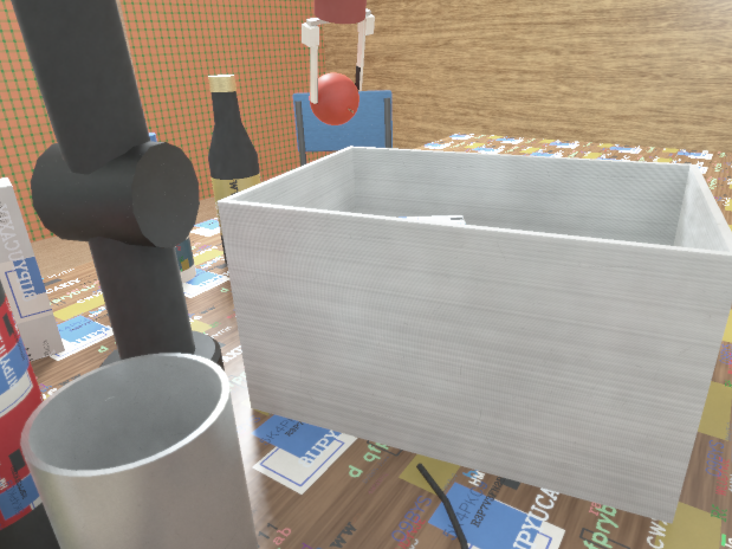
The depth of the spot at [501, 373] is 313 mm.
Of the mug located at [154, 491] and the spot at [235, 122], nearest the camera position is the mug located at [154, 491].
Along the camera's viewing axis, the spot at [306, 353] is 374 mm out.
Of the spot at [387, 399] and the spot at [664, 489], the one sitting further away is the spot at [387, 399].
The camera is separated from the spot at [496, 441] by 335 mm.
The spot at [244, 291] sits 376 mm from the camera.
